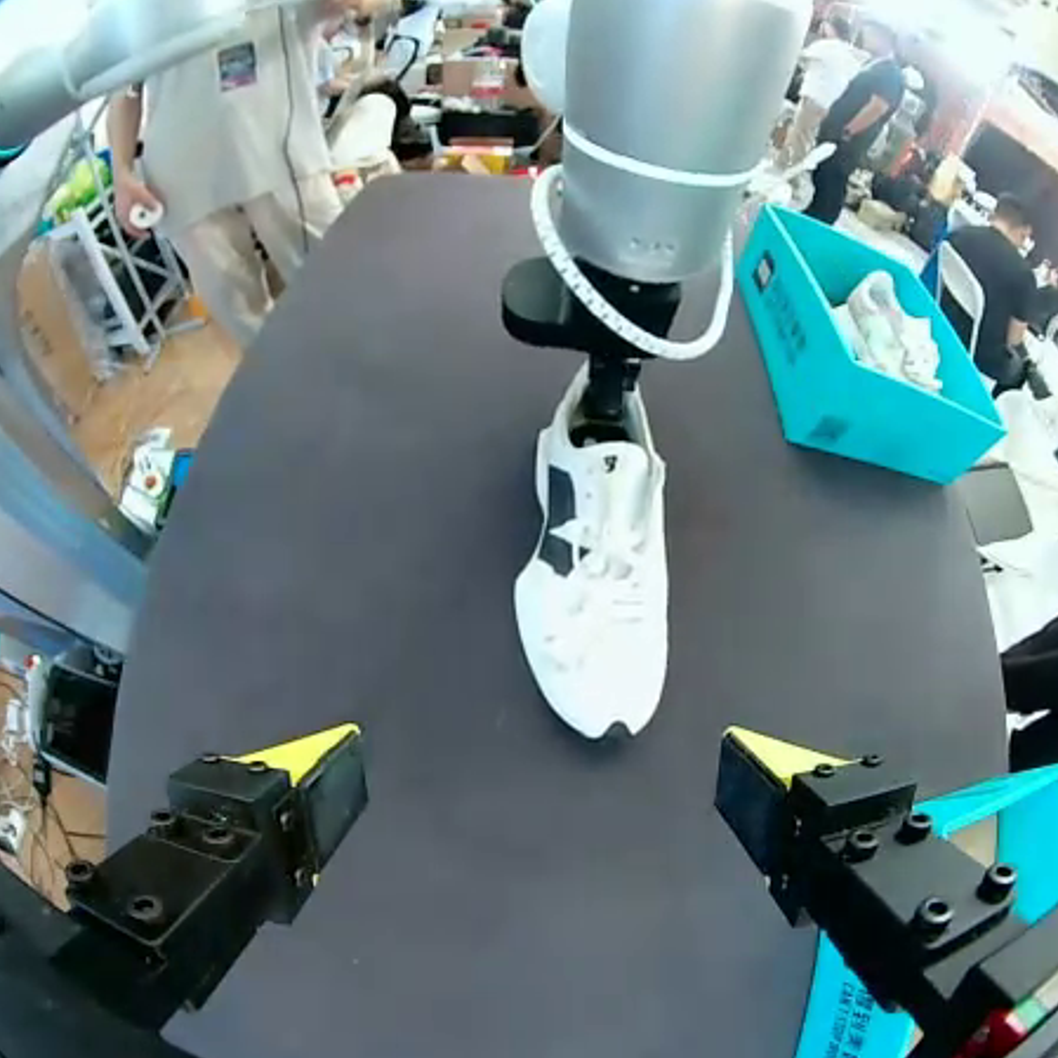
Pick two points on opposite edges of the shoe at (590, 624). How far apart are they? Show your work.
Actual span ≈ 20.4 cm
Opposite edges: (590, 444), (590, 738)
Apparent span = 738 − 444 = 294 px
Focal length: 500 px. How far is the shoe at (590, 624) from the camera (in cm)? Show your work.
Depth = focal length × actual span / apparent span = 500 × 20.4 / 294 = 34.7 cm
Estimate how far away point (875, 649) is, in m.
0.42
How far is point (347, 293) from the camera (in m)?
0.54
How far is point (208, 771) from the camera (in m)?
0.07
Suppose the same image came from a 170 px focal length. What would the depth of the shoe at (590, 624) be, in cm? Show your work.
Depth = focal length × actual span / apparent span = 170 × 20.4 / 294 = 11.8 cm
